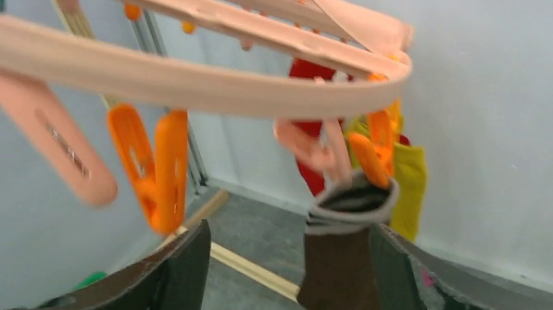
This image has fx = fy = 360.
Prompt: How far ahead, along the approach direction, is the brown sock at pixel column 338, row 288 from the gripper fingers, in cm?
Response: 6 centimeters

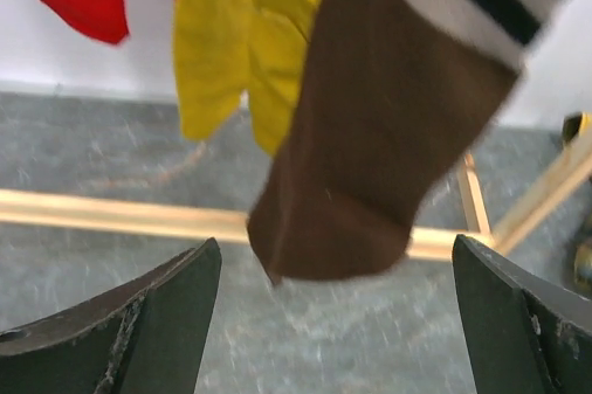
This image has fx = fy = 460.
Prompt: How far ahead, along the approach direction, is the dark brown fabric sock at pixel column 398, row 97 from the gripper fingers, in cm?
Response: 5 centimeters

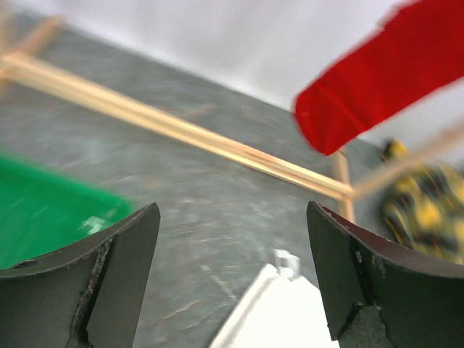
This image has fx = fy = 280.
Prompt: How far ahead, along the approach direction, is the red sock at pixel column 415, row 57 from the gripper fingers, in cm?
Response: 16 centimeters

